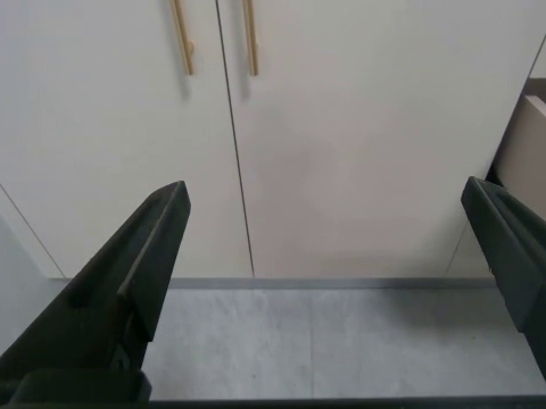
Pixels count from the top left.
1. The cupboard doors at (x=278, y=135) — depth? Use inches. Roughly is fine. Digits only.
22
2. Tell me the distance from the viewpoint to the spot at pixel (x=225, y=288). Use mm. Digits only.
896
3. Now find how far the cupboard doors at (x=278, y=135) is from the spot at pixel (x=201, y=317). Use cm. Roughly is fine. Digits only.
50
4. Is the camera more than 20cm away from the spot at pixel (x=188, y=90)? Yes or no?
Yes
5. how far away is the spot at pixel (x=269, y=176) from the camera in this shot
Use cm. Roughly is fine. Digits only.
60
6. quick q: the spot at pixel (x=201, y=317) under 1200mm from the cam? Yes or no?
Yes
